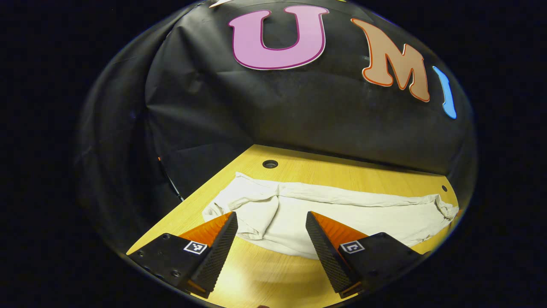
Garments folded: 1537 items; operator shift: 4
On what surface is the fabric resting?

The fabric is resting on a light wooden table.

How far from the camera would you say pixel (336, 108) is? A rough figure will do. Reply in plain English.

By my estimate, pixel (336, 108) is 0.32 m from the camera.

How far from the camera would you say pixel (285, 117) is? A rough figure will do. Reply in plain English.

Along the camera's viewing axis, pixel (285, 117) is 0.40 m out.

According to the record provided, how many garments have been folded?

A total of 1537 garments have been folded.

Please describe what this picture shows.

The picture shows a wide-angle view of a gripper with two jaws in front of a pale piece of fabric, with a dark backdrop bearing large colourful letters behind it.

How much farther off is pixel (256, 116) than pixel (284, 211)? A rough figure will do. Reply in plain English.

The additional distance from the camera to pixel (256, 116), beyond pixel (284, 211), is 0.15 m.

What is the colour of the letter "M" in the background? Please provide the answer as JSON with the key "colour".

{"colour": "brown"}

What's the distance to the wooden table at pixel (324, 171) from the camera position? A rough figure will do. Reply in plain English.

By my estimate, the wooden table at pixel (324, 171) is 0.40 m from the camera.

